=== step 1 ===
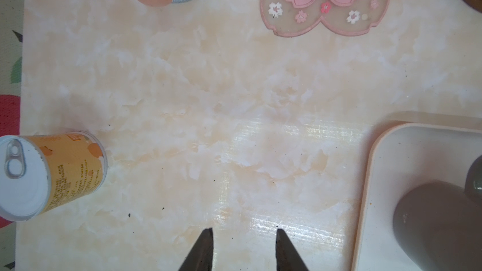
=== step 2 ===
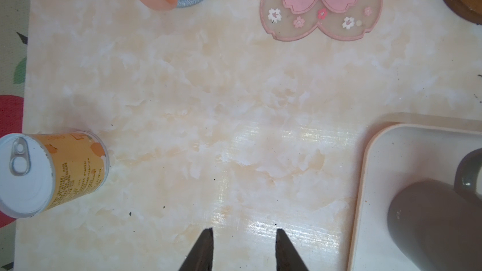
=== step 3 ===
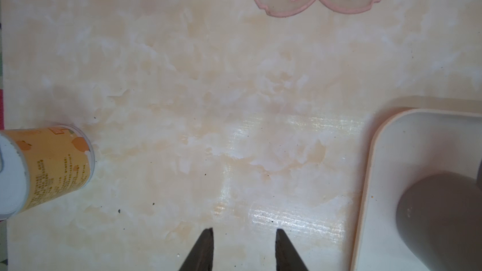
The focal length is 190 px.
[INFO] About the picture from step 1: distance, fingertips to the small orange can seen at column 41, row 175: 19 cm
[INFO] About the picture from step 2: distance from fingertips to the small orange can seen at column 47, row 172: 20 cm
